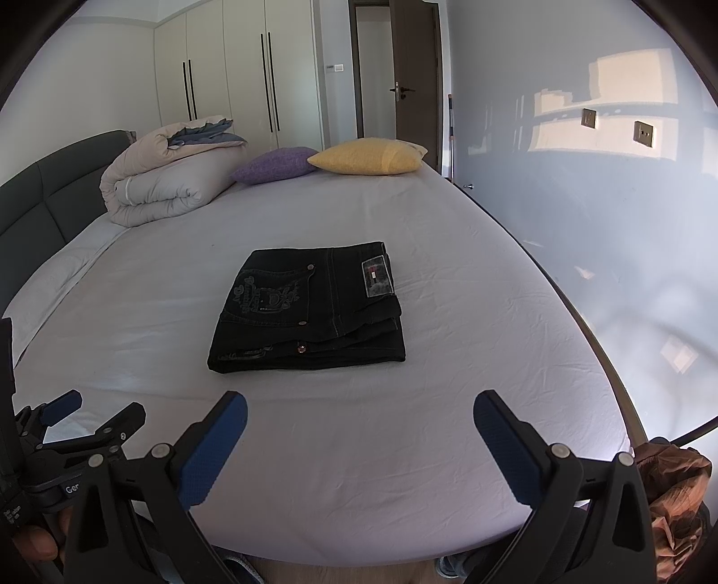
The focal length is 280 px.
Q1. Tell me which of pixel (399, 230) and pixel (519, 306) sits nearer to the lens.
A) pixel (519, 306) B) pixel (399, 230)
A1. A)

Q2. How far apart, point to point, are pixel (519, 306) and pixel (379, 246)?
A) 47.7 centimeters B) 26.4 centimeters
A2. B)

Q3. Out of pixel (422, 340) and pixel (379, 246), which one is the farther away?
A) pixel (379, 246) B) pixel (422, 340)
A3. A)

